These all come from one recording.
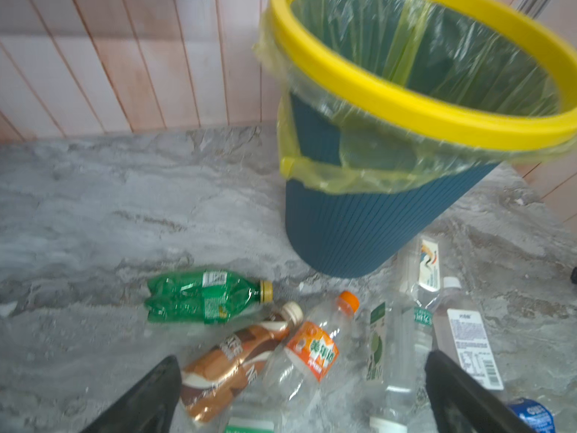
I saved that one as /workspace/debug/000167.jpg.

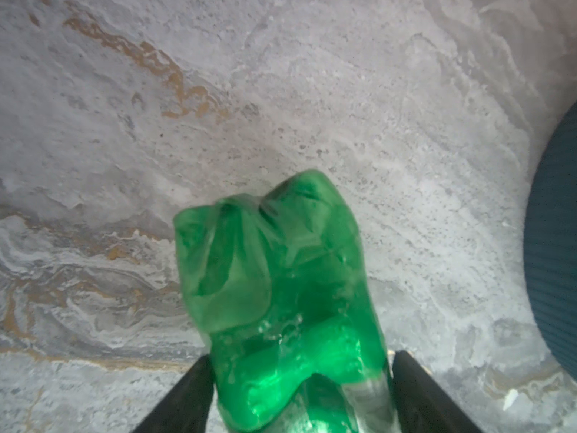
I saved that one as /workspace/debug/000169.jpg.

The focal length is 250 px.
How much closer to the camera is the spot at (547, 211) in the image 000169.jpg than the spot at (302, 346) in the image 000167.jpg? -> 17.0 cm
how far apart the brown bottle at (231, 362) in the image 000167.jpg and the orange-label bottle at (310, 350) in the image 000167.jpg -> 8.9 cm
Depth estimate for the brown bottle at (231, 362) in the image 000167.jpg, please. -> 27.4 cm
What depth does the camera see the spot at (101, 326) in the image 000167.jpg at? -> 33.7 cm
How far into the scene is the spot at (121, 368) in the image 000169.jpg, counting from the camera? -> 11.6 cm
